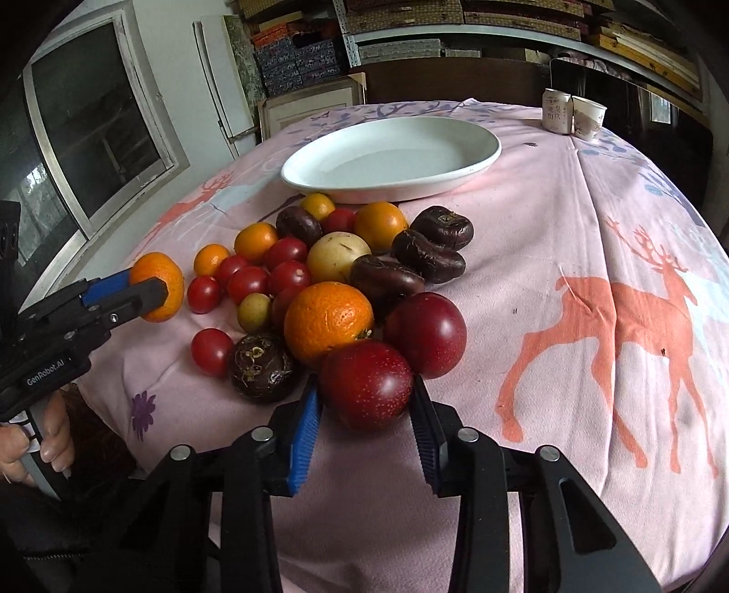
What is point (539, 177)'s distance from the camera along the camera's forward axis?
25.3 centimetres

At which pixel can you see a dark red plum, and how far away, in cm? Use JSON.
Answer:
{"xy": [366, 383], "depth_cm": 10.1}

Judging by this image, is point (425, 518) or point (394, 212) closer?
point (425, 518)

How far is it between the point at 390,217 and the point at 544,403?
0.150 m

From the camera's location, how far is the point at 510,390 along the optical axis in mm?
118

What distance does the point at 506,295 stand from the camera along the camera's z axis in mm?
158

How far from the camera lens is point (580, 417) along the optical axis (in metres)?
0.097

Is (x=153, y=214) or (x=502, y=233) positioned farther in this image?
(x=153, y=214)

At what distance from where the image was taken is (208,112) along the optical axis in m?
1.029

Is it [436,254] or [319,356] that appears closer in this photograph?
[319,356]

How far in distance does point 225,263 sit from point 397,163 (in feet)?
0.746

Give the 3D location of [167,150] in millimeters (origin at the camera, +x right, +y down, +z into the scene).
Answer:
(-1008, -811, 976)

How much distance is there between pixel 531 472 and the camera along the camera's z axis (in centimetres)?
6.3

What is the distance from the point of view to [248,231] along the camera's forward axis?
21.0cm

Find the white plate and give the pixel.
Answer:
[478, 164]

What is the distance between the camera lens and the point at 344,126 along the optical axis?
516 mm

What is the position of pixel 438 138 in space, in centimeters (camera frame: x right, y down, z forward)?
(10.1, -24.1, 32.9)

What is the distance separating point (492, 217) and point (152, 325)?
316 mm

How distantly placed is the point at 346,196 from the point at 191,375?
18.6cm
